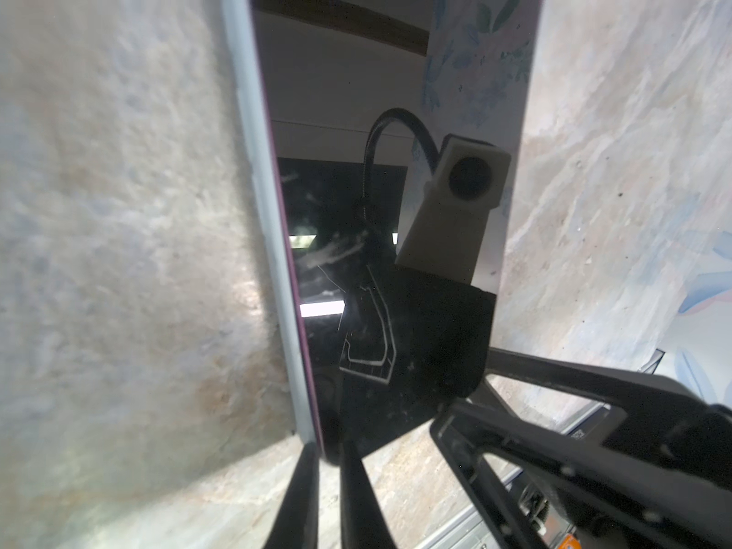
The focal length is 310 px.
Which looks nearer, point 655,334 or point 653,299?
point 653,299

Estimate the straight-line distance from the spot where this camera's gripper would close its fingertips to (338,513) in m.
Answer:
0.06

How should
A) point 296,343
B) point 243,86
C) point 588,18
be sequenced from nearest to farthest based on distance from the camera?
point 243,86 → point 296,343 → point 588,18

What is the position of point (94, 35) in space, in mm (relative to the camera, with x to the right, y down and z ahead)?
(-42, -35, 43)

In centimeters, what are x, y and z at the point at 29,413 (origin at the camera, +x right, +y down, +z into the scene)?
(-6.7, 2.6, 5.3)

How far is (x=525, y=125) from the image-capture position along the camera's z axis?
0.12 metres

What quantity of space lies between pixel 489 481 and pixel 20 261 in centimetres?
12.3

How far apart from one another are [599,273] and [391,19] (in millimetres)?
219

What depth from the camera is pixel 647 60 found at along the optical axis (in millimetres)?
156

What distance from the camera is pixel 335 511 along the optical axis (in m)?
0.13

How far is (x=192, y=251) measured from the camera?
0.06m

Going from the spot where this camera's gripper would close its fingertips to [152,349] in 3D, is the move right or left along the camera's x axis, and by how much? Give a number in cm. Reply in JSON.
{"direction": "left", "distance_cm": 3.6}

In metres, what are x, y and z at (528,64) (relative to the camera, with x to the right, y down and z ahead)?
(0.048, -0.059, 0.102)

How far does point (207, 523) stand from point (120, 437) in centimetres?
4.7

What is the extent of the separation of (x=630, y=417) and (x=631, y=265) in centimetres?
18.3

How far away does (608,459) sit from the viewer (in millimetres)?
83

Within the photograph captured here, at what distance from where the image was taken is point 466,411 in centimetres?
9.4

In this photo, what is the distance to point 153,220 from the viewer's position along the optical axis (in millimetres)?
56

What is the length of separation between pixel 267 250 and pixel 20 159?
0.04 meters

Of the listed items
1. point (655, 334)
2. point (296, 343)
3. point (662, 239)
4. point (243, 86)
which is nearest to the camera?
point (243, 86)

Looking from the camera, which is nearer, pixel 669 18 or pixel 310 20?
pixel 310 20

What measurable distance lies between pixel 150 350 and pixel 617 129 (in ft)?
0.69

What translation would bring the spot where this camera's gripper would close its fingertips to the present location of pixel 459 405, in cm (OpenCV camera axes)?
(4.0, -1.6, 0.4)

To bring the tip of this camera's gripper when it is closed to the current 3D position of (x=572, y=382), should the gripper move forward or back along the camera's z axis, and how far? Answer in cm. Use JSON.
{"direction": "forward", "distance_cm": 3.5}

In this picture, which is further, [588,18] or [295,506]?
[588,18]

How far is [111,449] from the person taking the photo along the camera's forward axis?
6.5 centimetres

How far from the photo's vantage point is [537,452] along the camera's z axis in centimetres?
8.8
